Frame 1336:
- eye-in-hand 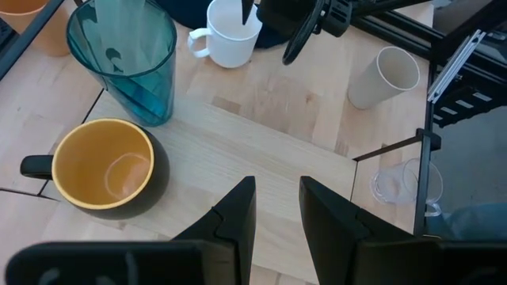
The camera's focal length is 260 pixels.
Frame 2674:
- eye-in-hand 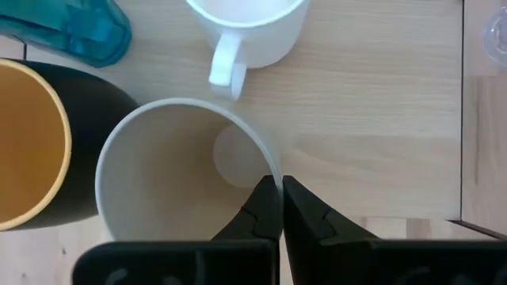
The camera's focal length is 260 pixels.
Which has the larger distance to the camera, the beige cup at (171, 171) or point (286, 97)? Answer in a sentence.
Point (286, 97) is further away.
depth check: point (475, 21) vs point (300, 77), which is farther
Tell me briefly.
Farther: point (475, 21)
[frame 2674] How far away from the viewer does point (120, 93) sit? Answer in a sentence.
Its depth is about 7.2 inches.
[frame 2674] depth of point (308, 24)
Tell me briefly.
Around 9.2 inches.
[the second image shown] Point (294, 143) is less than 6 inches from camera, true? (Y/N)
N
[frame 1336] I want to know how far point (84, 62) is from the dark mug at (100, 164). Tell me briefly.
5.4 inches or so.
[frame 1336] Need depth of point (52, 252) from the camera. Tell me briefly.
Roughly 1.4 inches.
